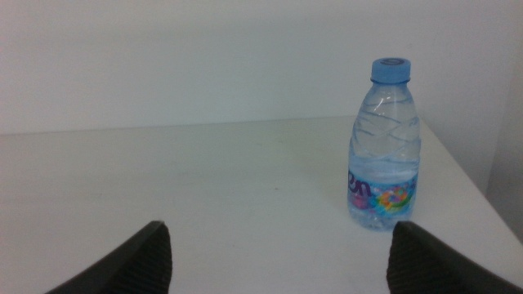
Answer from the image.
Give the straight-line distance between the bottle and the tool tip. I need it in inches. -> 9.6 inches
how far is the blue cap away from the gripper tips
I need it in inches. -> 9.5 inches
